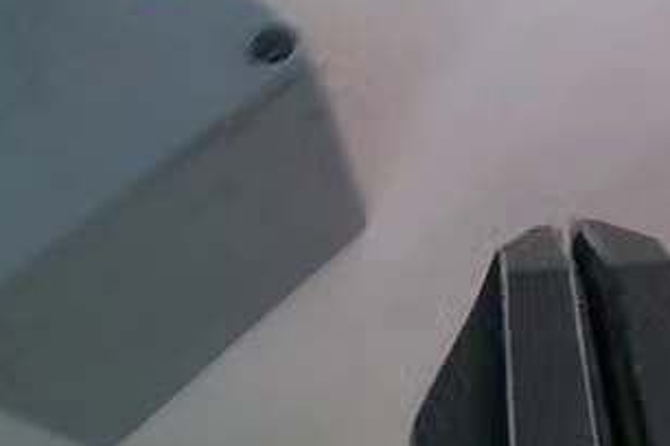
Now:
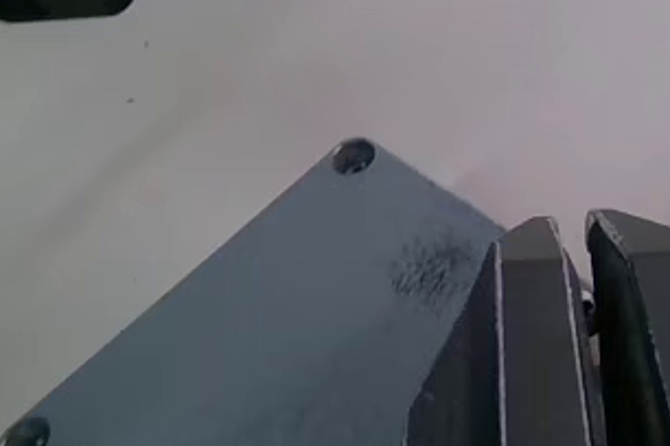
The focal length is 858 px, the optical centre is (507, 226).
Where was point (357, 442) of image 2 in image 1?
[21, 73]
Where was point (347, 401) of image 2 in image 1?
[16, 43]
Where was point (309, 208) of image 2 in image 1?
out of view
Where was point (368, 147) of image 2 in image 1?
out of view
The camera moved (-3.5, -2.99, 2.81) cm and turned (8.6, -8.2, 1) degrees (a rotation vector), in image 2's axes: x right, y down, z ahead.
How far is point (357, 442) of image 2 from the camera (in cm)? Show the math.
Same point in image 1: (21, 73)
Lens distortion: too large to triangulate
Depth ≈ 11.0 cm
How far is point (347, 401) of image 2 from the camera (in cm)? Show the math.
Same point in image 1: (16, 43)
Lens distortion: too large to triangulate
Depth ≈ 11.4 cm
